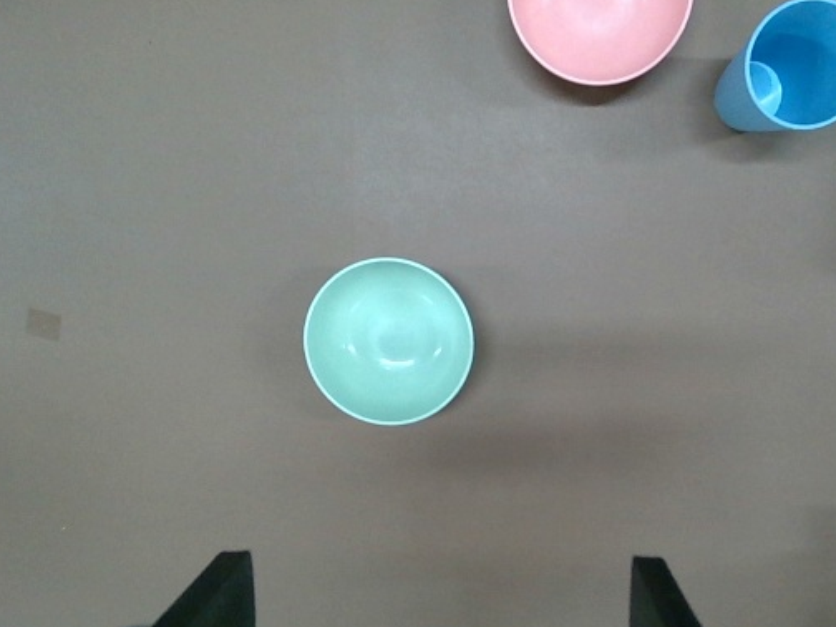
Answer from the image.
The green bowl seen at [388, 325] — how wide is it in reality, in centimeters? Around 13.4 cm
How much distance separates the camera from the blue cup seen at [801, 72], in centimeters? Around 48.1 cm
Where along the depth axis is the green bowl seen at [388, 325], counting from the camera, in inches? Around 21.8 in
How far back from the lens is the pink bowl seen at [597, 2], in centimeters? Around 50.0 cm
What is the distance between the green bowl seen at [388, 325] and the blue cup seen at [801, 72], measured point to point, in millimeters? Around 382 mm
